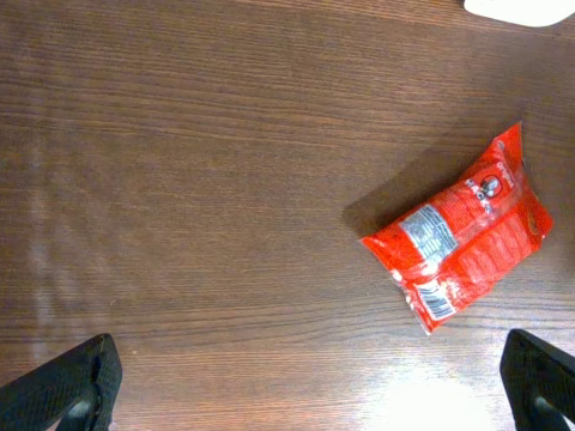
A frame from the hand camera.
Query: For this image, determine the depth of the crinkly orange-and-cream plastic snack bag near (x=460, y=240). Report lengths in millimetres.
Result: 313
Query: How far must I translate sideways so my jaws align with the crinkly orange-and-cream plastic snack bag, in millimetres? Use signs: + is right.
Result: 118
